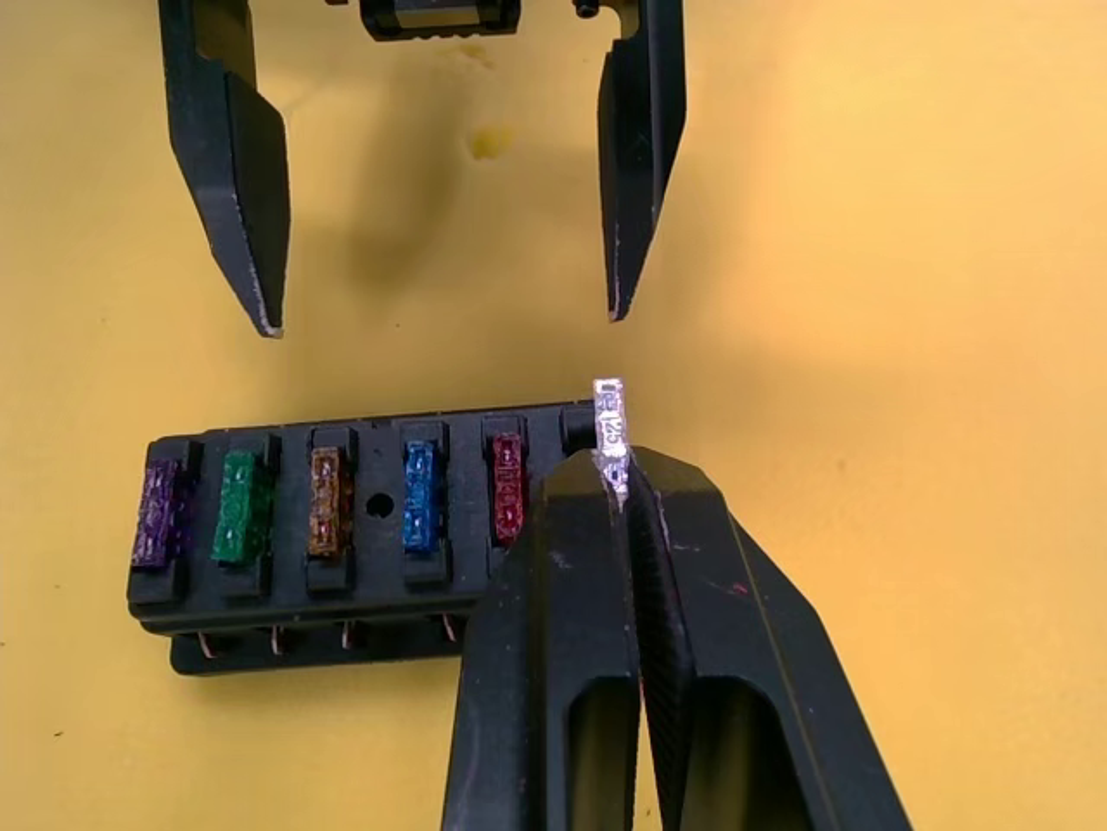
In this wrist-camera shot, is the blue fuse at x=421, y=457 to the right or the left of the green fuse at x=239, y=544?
right

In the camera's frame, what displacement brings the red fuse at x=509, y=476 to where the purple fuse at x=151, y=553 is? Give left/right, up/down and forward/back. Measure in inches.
left: 2.4 inches, down: 0.5 inches and back: 0.2 inches

